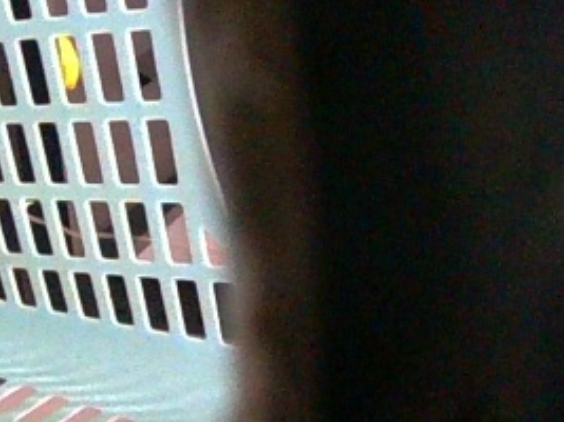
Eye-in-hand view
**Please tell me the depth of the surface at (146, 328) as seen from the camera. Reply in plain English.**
It's roughly 12 inches from the lens.

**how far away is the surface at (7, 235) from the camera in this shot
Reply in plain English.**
Maybe 13 inches.

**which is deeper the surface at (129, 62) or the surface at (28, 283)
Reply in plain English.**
Probably the surface at (28, 283).

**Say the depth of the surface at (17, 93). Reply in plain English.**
Close to 11 inches.

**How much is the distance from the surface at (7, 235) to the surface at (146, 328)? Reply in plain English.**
roughly 3 inches

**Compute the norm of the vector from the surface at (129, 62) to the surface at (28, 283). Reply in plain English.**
About 4 inches.

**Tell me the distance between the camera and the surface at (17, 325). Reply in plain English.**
It's roughly 13 inches from the lens.

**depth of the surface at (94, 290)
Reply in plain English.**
The depth is 12 inches.

